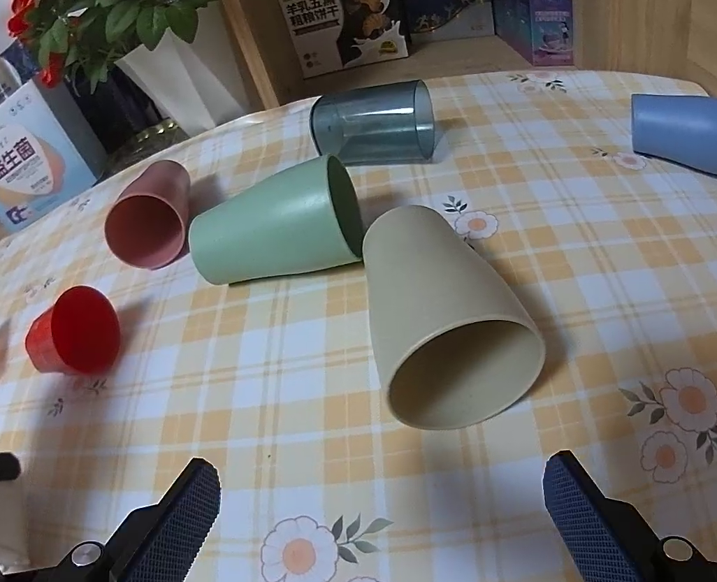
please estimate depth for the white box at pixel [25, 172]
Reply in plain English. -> Close to 22.9 inches.
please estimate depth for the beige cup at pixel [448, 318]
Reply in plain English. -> Close to 6.2 inches.
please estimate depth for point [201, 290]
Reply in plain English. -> Close to 12.3 inches.
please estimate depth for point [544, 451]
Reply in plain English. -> Close to 7.0 inches.
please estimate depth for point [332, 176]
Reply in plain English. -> Close to 10.5 inches.
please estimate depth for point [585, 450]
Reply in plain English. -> Close to 6.8 inches.
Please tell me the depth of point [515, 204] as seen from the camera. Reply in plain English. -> Somewhere near 11.6 inches.
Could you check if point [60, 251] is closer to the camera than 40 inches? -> yes
